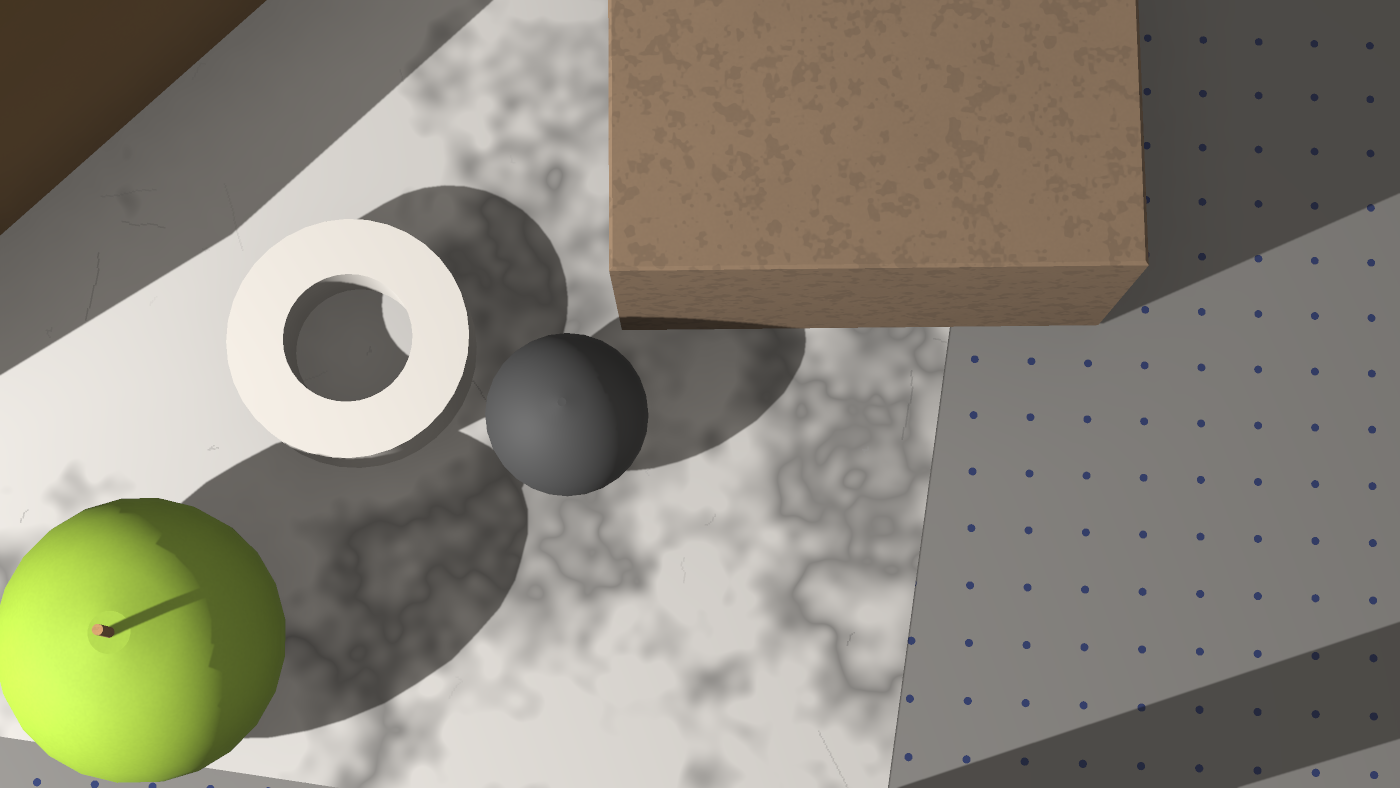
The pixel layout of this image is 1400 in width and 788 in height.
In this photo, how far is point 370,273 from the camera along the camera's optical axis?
1.946 ft

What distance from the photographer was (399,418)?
587 millimetres

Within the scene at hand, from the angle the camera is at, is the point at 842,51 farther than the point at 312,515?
No

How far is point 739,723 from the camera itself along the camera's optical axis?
0.594 meters

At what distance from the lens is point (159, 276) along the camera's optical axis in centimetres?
61.3

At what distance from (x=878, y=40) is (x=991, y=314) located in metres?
0.084

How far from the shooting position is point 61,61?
562 millimetres

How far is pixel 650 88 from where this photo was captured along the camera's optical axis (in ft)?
1.782

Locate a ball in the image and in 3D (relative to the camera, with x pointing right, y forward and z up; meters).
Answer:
(566, 414), at (-0.032, 0.566, -0.005)

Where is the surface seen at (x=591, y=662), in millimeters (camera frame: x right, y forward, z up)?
(-27, 597, -67)

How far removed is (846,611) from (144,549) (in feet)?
0.566

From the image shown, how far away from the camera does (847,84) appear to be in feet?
1.781

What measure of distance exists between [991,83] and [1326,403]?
0.438 feet

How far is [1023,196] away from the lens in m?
0.538

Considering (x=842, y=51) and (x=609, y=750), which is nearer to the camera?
(x=842, y=51)

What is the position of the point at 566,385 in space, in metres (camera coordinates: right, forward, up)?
(-0.032, 0.568, 0.002)

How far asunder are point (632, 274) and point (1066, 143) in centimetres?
10.2
